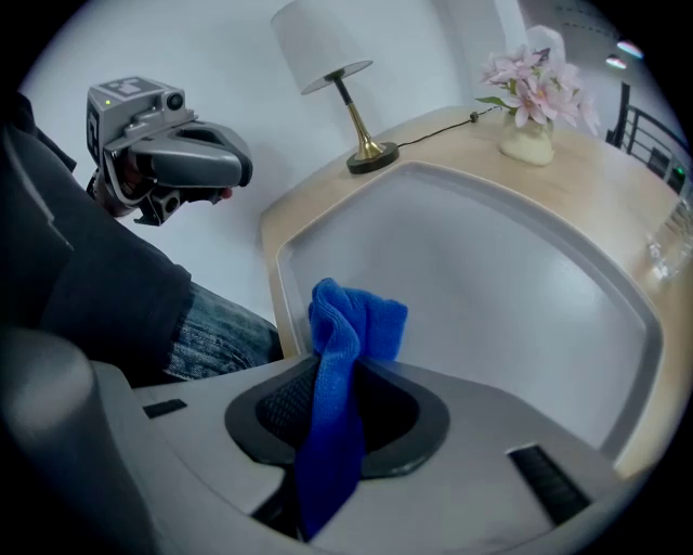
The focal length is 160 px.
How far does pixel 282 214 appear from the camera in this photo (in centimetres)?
40.4

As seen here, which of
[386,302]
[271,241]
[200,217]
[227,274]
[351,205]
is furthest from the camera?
[227,274]

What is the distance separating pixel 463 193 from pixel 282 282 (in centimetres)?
25.3

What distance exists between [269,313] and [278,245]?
2.097 feet

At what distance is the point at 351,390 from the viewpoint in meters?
0.085

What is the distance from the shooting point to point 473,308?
10.3 cm

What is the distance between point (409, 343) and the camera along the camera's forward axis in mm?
113

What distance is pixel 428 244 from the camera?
0.152m

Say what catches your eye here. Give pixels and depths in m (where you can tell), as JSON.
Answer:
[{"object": "pale grey rectangular tray", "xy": [509, 271]}, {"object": "bright blue cloth", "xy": [355, 315], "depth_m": 0.105}]

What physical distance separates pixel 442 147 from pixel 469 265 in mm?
323

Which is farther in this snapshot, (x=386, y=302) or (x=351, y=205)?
(x=351, y=205)

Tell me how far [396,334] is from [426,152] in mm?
384

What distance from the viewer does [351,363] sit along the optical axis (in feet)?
0.303

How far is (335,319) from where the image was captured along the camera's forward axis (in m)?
0.101

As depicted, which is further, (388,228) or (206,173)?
(388,228)

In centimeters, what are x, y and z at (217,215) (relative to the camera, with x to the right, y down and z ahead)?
(-43.4, -20.6, 46.7)

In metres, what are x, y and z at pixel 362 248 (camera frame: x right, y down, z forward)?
(0.023, -0.030, 0.189)

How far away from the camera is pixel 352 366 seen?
0.301 ft
